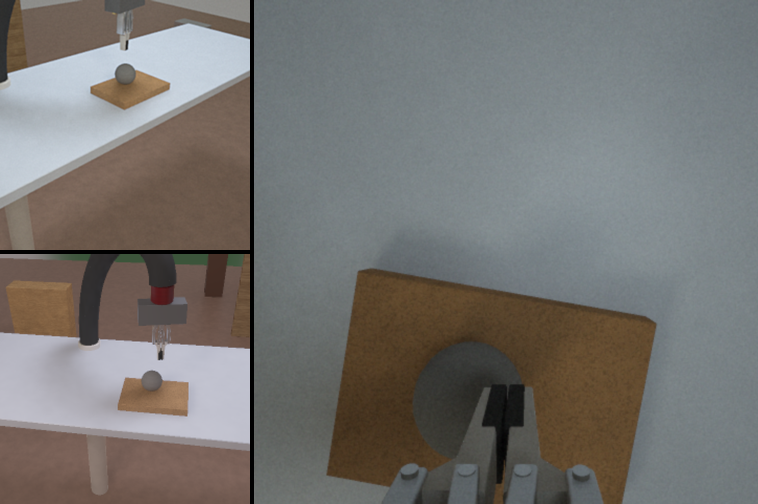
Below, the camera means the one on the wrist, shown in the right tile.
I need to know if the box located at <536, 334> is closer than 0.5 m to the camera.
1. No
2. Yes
2.
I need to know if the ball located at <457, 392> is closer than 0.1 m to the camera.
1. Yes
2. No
2.
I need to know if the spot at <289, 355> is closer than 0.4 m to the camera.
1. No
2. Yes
2.
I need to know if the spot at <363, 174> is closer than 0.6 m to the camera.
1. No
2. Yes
2.
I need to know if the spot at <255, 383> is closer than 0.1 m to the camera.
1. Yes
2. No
2.
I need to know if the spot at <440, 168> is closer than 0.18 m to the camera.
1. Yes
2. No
2.
